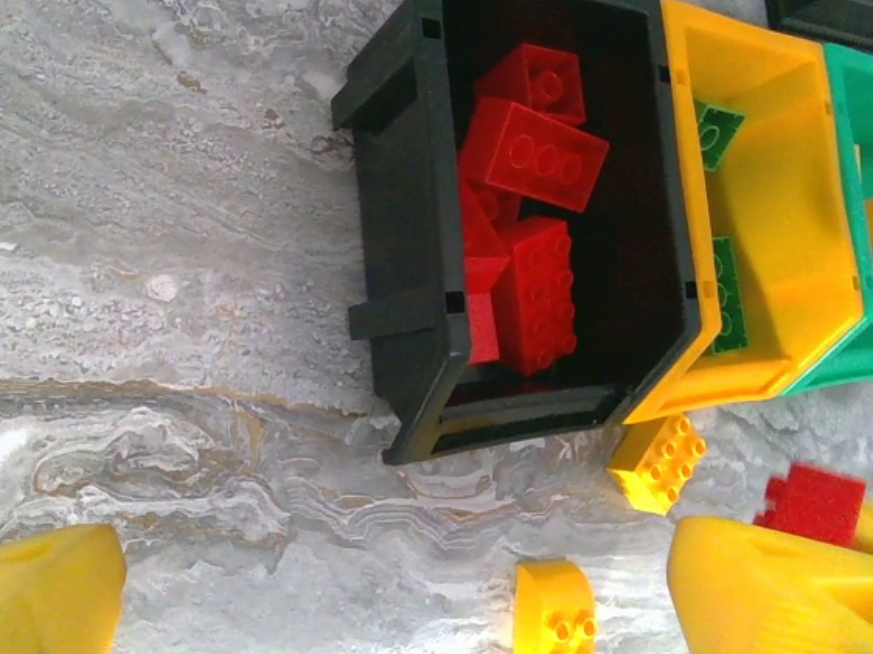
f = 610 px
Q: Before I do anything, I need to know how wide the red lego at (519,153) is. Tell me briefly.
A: 31 mm, roughly.
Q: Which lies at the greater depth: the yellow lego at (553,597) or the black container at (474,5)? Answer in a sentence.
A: That's the yellow lego.
